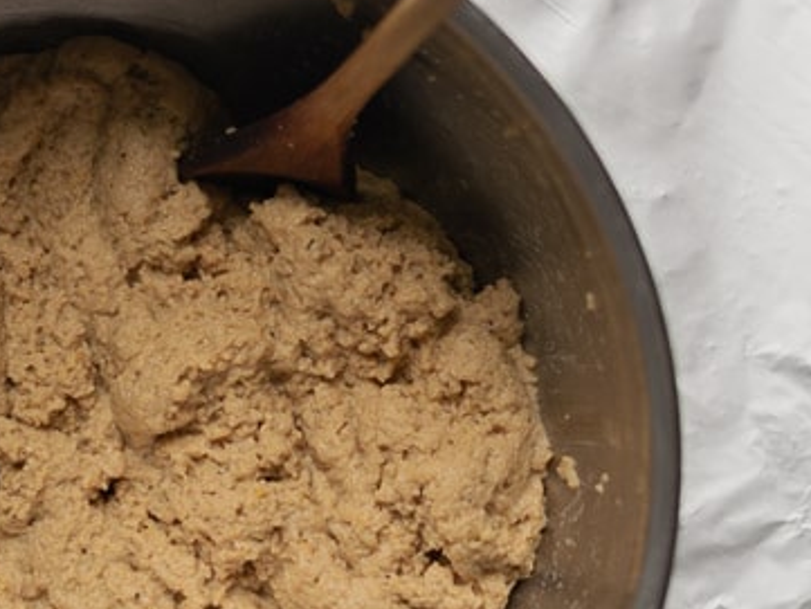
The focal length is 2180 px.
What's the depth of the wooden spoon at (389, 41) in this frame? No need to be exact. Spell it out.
twenty-seven inches
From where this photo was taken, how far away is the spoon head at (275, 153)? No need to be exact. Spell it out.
twenty-nine inches
